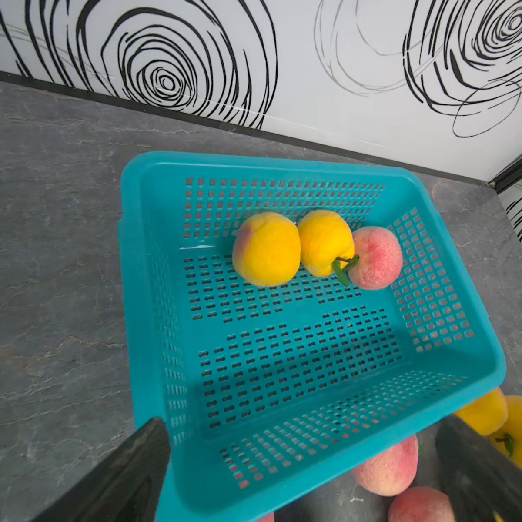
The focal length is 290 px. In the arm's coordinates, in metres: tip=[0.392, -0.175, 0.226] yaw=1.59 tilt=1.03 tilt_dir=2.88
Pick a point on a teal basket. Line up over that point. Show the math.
Teal basket: at (470, 343)
Where the gripper would land: (204, 432)
Error right in the picture ≈ 0.275 m
Error up in the picture ≈ 0.085 m
Picture right, in the arm's axes = (cos(yaw), sin(yaw)) = (cos(1.59), sin(1.59)) = (-0.019, 1.000)
Picture up, in the arm's axes = (-sin(yaw), cos(yaw)) = (-1.000, -0.019)
Move = error right × picture right + error up × picture up = 0.275 × (-0.019, 1.000) + 0.085 × (-1.000, -0.019) = (-0.090, 0.273) m
Target = tip + move = (0.392, -0.175) + (-0.090, 0.273) = (0.302, 0.098) m
Length of the move = √((-0.090)² + 0.273²) = 0.287 m
Lined up to begin with (within 0.02 m)? 0.287 ≥ 0.02, so no
